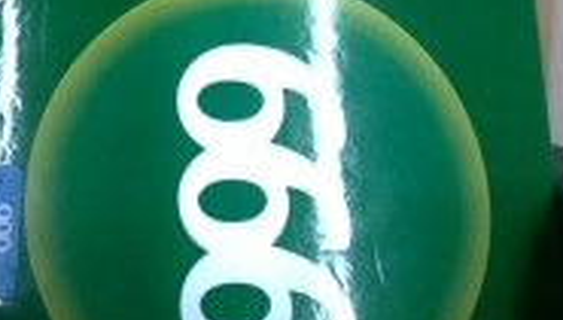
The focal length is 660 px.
Estimate how far from the lens pixel (65, 135) is. About 3.1 inches.
If I'm looking through this camera, how far away is pixel (80, 89)? About 3.2 inches.
Find the depth of pixel (333, 169). About 3.4 inches.
How far is pixel (211, 230) from me, looking through this camera? About 3.2 inches.
What's the distance to pixel (187, 275) from the camera position? About 3.2 inches.
Give me the depth of pixel (232, 239). About 3.2 inches.
